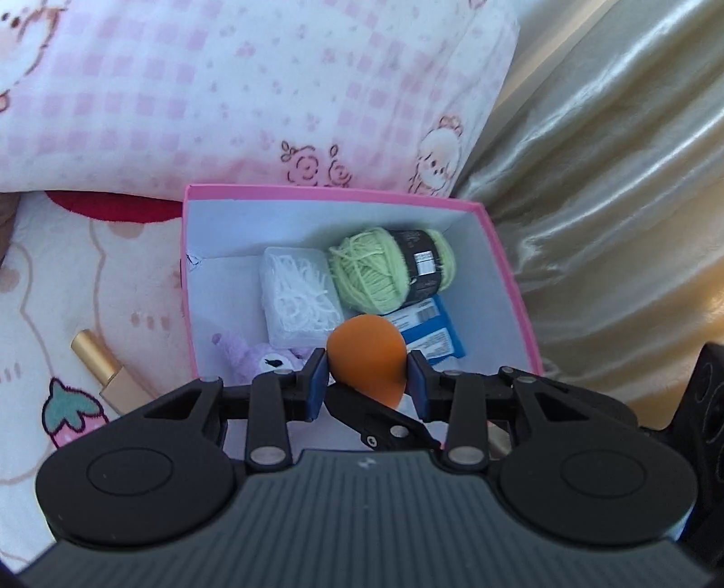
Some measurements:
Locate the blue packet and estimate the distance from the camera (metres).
434,337, 0.34 meters

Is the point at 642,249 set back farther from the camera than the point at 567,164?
No.

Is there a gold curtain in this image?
Yes.

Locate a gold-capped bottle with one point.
106,366

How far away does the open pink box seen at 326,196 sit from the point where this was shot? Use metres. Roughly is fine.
0.25 meters.

